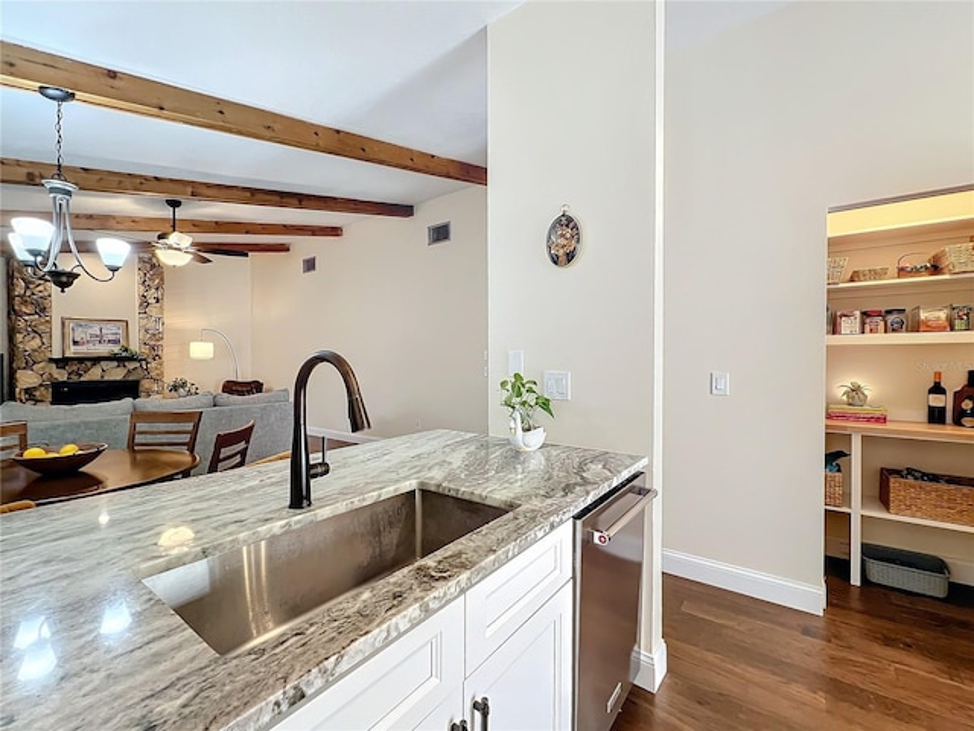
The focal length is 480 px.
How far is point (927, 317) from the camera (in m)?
2.475
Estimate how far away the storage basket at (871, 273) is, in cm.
267.0
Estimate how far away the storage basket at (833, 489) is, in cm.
265.0
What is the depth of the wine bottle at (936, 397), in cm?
254.3
